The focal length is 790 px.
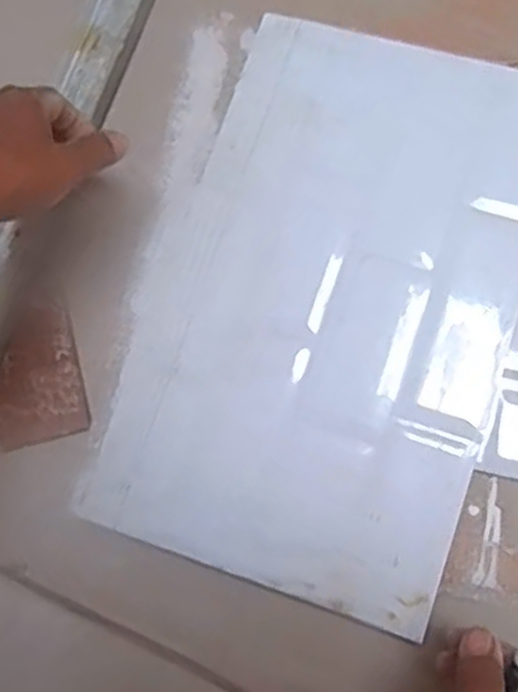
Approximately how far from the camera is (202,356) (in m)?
0.56

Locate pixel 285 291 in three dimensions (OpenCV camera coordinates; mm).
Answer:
(19, -38, 557)

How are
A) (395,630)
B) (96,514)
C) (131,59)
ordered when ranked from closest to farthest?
(395,630), (96,514), (131,59)

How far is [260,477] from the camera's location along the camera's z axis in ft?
1.78

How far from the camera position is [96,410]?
0.59m

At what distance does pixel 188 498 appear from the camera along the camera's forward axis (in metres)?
0.55

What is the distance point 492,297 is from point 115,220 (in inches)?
11.26

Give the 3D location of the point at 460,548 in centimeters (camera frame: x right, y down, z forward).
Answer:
(13.5, 13.6, 52.1)

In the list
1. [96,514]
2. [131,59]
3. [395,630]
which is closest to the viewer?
[395,630]

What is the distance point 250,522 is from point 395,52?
35.2cm

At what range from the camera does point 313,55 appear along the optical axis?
58.6 centimetres

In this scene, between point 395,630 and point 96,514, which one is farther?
point 96,514

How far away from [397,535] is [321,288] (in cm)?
17.5

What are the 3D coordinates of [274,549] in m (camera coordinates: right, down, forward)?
(0.011, 0.136, 0.535)

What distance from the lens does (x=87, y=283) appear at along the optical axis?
0.61 m

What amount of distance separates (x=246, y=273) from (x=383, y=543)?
20.8 centimetres

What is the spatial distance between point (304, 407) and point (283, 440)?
27 millimetres

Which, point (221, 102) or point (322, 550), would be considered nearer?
point (322, 550)

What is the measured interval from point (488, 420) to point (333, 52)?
29.4 cm

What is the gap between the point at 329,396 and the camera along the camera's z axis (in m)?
0.54

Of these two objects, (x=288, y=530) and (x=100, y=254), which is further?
(x=100, y=254)

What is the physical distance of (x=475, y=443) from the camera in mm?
511

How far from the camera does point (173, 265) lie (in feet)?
1.93
